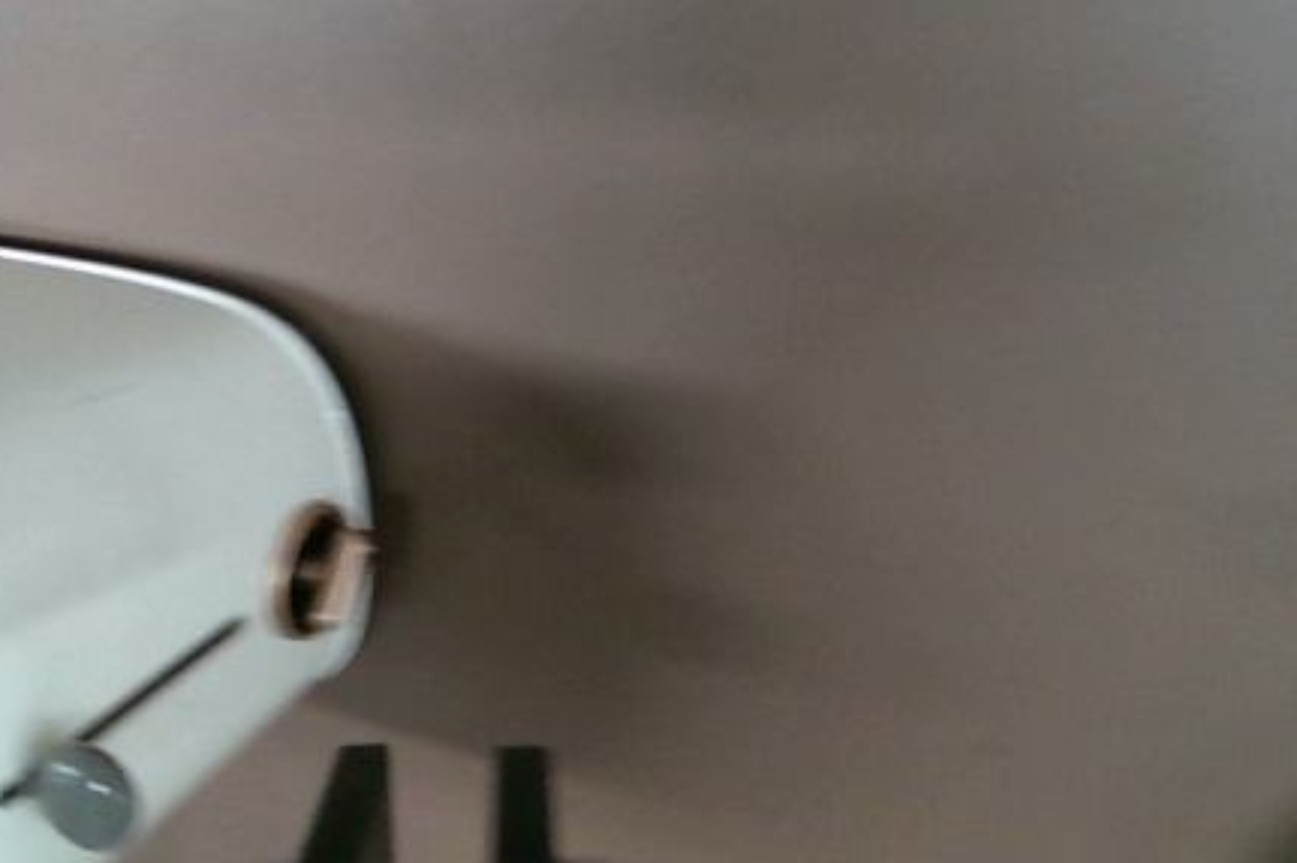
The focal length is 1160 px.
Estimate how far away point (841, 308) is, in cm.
27.7
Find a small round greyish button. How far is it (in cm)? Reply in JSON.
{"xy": [82, 789], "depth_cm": 23.3}
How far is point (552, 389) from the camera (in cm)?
31.9
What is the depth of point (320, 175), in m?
0.329
